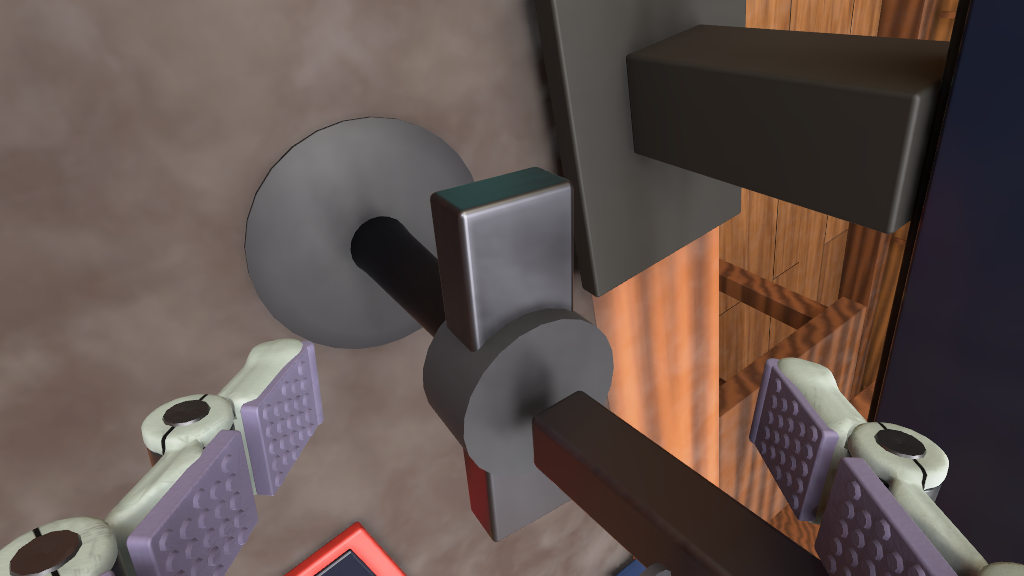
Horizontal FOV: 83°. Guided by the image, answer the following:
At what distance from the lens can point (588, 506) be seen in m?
0.138

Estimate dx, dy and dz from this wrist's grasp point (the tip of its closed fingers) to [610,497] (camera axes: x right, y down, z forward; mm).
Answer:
(16, 22, -9)

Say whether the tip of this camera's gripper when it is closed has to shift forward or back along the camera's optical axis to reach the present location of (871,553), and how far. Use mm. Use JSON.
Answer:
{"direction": "back", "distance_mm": 47}

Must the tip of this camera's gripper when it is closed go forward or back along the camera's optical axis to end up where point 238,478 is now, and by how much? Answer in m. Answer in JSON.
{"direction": "back", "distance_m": 0.033}

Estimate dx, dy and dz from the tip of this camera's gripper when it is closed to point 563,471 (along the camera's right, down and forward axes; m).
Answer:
(0.007, 0.021, 0.004)

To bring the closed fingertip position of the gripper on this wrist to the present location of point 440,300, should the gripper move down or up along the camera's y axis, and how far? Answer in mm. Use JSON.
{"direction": "up", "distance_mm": 20}

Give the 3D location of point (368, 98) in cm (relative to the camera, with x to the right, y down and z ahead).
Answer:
(-6.0, -7.9, 24.0)

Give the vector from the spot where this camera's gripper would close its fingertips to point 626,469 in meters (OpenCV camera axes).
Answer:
(0.020, 0.017, -0.008)

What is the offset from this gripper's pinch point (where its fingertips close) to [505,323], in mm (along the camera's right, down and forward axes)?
(-7, -15, 17)

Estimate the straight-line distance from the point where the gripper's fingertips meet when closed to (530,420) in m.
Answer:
0.031

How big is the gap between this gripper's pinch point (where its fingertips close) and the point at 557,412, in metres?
0.013

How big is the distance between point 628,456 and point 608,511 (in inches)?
0.52

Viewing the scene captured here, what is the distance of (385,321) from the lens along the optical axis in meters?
0.280

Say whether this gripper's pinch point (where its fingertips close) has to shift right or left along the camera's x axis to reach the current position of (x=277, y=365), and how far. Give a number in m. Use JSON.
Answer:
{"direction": "left", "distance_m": 0.056}

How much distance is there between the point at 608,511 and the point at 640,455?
1.5cm

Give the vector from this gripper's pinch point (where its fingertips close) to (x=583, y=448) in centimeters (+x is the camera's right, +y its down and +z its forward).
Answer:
(1.1, 1.4, -0.2)

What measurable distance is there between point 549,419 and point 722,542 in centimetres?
4.8

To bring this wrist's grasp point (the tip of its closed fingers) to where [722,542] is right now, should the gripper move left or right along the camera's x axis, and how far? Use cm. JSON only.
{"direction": "right", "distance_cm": 3.6}

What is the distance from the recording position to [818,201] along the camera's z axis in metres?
0.217

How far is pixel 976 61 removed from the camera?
0.160 m
